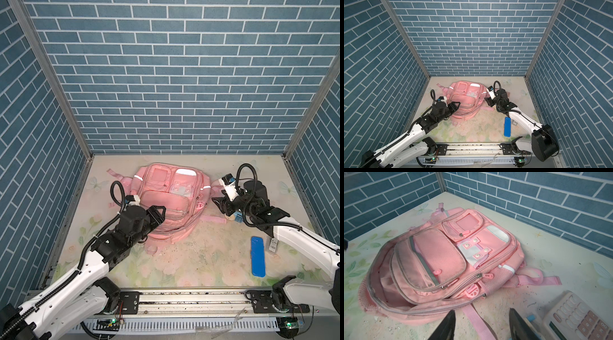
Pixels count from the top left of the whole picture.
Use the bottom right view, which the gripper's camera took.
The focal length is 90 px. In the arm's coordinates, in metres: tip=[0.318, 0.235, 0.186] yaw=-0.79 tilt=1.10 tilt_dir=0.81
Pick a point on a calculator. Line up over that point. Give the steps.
Calculator: pixel (579, 315)
Going straight down, the gripper lands at: (483, 325)
Gap right in the picture ≈ 0.231 m
Gap up in the picture ≈ 0.016 m
Picture right, in the arm's axes = (cos(yaw), sin(yaw)) = (cos(-0.79), sin(-0.79)) = (0.704, -0.710)
Picture up, in the arm's axes = (-sin(yaw), cos(yaw)) = (0.710, 0.704)
Move = gap right × picture right + gap up × picture up = 0.231 × (0.704, -0.710) + 0.016 × (0.710, 0.704) = (0.174, -0.153) m
New position = tip + move = (0.318, 0.235) + (0.174, -0.153) = (0.492, 0.082) m
Distance to move = √(0.174² + (-0.153)²) = 0.232 m
Lined up already (within 0.02 m)? 0.232 ≥ 0.02, so no
